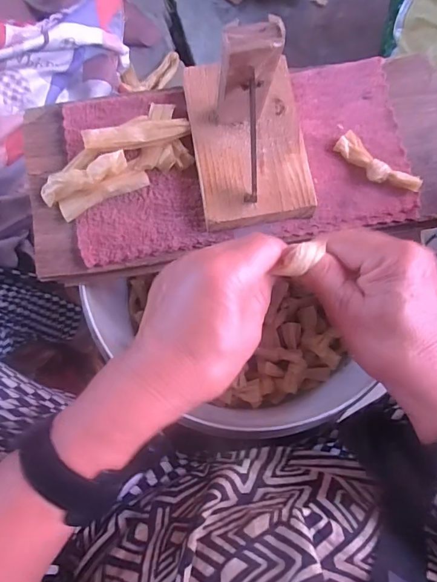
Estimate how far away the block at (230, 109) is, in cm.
31.2
